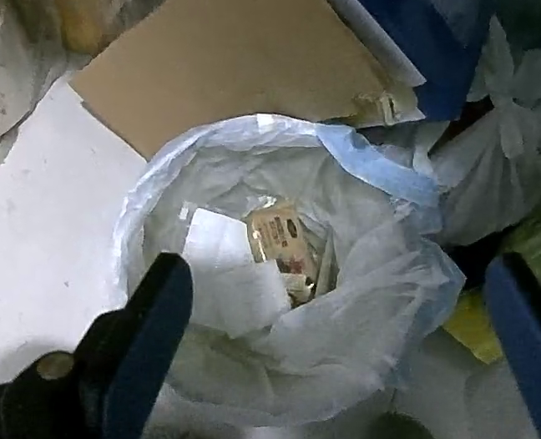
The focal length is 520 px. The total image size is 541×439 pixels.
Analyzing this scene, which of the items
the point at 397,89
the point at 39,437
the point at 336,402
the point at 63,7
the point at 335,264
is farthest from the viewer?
the point at 63,7

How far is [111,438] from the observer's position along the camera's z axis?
0.249ft

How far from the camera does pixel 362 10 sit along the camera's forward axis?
26.4cm

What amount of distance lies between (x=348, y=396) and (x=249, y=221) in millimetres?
207

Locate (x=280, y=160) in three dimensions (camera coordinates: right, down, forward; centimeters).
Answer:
(0.9, -5.1, 44.4)

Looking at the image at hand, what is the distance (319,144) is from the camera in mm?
377

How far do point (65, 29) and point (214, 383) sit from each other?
0.48 meters

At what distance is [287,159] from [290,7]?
18.6 centimetres

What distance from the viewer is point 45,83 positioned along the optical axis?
0.62 metres

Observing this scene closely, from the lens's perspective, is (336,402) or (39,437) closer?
(39,437)

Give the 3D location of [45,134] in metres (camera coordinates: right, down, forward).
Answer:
(-0.296, -0.099, 0.619)

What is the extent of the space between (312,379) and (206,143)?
19.6cm

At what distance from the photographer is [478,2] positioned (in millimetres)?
330

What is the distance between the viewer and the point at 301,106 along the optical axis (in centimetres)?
36.0

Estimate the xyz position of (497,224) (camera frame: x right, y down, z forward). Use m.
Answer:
(0.210, 0.010, 0.447)

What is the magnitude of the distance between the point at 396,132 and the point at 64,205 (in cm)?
41.9

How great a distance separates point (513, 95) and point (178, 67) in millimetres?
297

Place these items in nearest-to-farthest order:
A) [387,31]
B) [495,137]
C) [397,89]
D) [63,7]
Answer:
[387,31], [397,89], [495,137], [63,7]

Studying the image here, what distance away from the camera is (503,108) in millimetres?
405

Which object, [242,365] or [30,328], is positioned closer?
[242,365]

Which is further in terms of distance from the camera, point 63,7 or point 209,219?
point 63,7

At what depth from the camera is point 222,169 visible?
1.417ft

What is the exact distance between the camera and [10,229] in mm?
591
